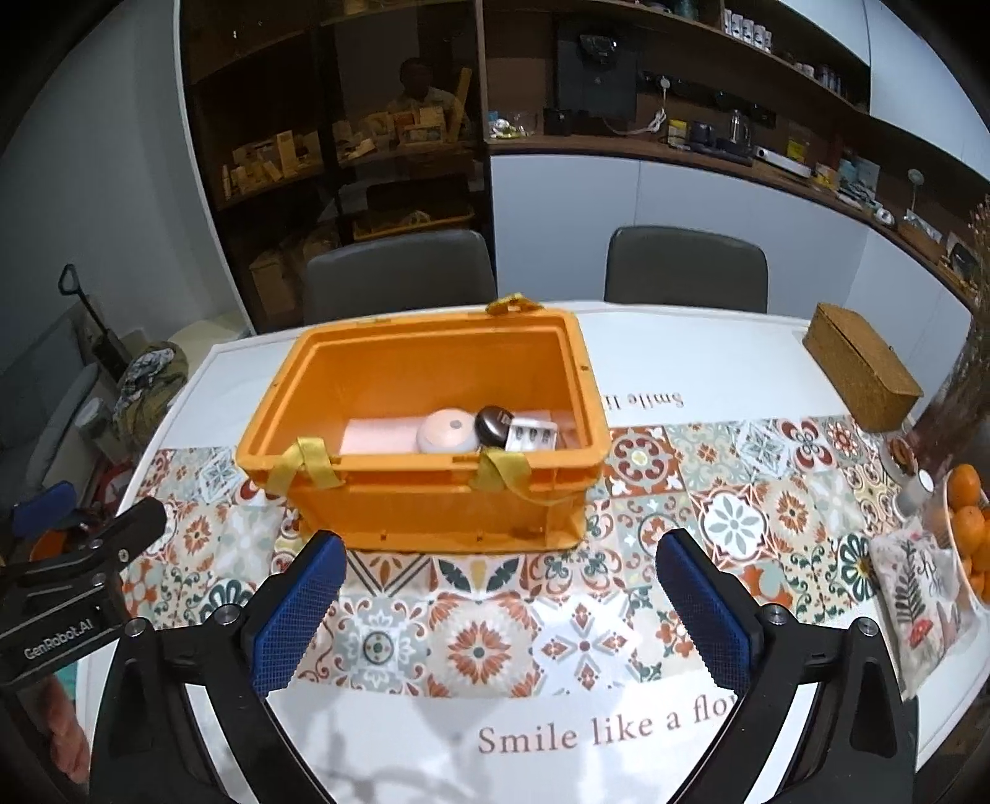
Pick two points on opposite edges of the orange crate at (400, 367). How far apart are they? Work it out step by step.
True size: about 23.4 cm
Opposite edges: (418, 314), (426, 551)
Apparent size = sqrt((426 - 418)^2 + (551 - 314)^2) = 237 px
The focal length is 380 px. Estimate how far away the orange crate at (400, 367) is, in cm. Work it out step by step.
Depth = focal length * true size / apparent size = 380 * 23.4 / 237 = 37.5 cm
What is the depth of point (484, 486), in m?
0.25
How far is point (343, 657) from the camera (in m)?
0.28
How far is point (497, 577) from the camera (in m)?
0.34
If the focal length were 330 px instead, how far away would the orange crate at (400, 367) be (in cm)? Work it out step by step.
Depth = focal length * true size / apparent size = 330 * 23.4 / 237 = 32.6 cm
